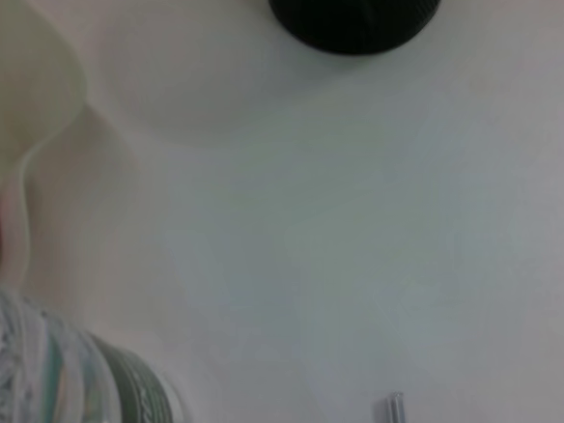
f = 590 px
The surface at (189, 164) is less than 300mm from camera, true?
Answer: Yes
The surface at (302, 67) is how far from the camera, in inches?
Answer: ~10.1in
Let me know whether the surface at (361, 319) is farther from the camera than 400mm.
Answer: No
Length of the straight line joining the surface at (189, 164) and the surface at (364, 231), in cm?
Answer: ~7.6cm
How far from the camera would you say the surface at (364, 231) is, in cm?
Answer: ~22.8cm
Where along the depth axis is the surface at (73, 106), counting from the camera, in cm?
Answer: ~25.3cm
